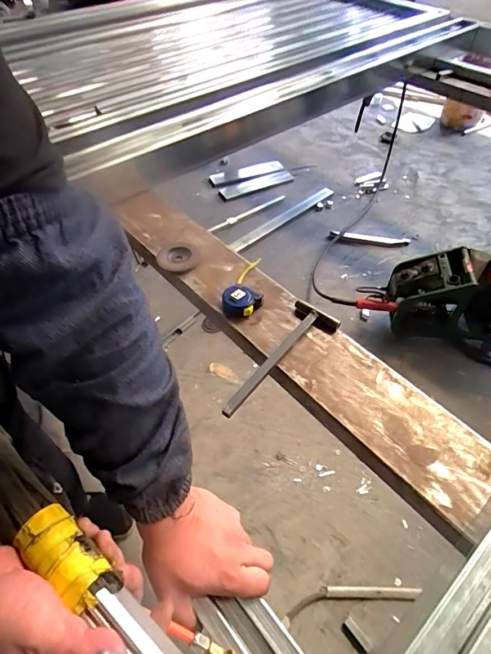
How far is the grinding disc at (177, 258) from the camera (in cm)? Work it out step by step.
Endpoints: (155, 258), (199, 258)
True span ≈ 9.9 cm
Span in pixels = 199 − 155 = 44 px
Focal length ≈ 400 px
Distance = focal length × true span / span in pixels = 400 × 9.9 / 44 = 90.0 cm
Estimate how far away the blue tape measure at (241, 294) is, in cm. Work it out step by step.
Endpoints: (246, 266), (246, 318)
True span ≈ 10.8 cm
Span in pixels = 318 − 266 = 52 px
Distance = focal length × true span / span in pixels = 400 × 10.8 / 52 = 83.1 cm
